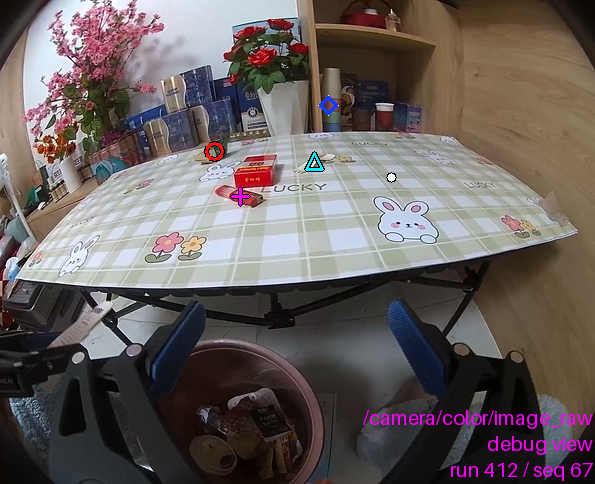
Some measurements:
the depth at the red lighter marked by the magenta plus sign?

Roughly 30 centimetres.

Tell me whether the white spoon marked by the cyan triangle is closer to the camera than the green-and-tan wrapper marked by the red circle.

Yes.

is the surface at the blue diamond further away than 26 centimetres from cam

Yes.

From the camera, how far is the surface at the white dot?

Roughly 34 centimetres.

